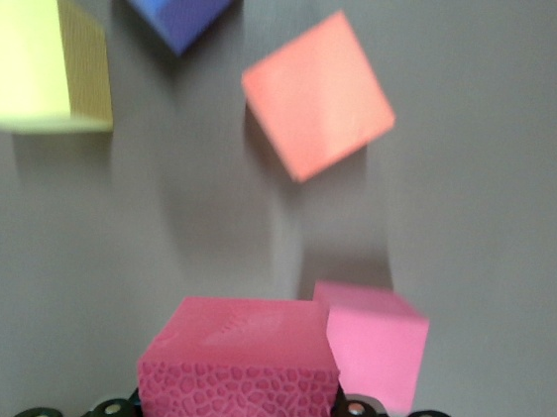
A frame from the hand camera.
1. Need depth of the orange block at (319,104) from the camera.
199 mm or so.
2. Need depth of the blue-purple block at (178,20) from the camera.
213 mm or so.
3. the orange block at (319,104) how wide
I'd say 63 mm.
